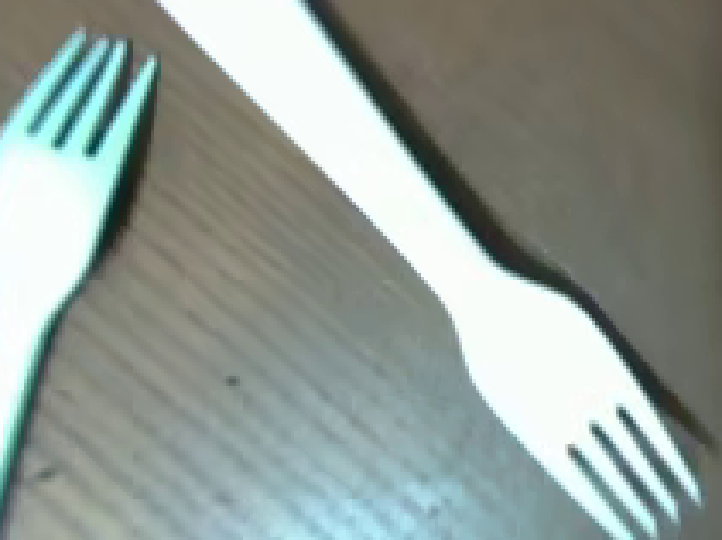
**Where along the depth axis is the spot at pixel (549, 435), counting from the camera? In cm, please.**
Maybe 21.7 centimetres.

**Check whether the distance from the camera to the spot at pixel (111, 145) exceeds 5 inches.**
yes

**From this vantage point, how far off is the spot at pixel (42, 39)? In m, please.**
The depth is 0.244 metres.

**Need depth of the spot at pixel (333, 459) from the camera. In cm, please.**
It's about 22.9 centimetres away.

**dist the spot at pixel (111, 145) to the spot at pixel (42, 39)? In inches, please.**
About 1.1 inches.

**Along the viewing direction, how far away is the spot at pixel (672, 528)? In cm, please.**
21.2 centimetres from the camera.

